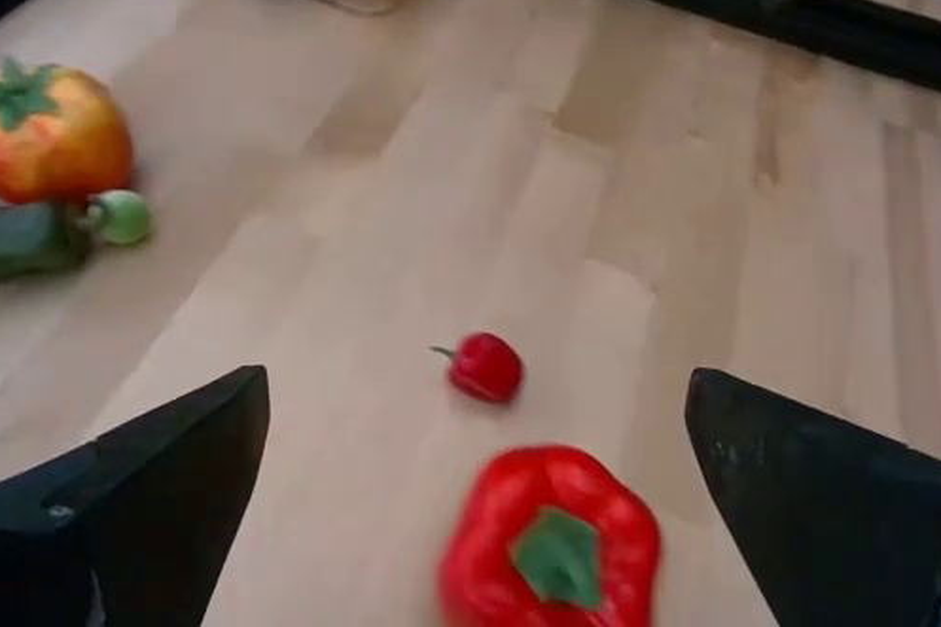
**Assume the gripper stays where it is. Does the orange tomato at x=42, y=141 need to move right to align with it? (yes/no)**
Yes.

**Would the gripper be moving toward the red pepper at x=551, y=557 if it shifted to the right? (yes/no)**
Yes.

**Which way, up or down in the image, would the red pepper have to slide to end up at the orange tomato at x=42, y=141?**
up

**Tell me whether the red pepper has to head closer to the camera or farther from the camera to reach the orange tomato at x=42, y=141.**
farther

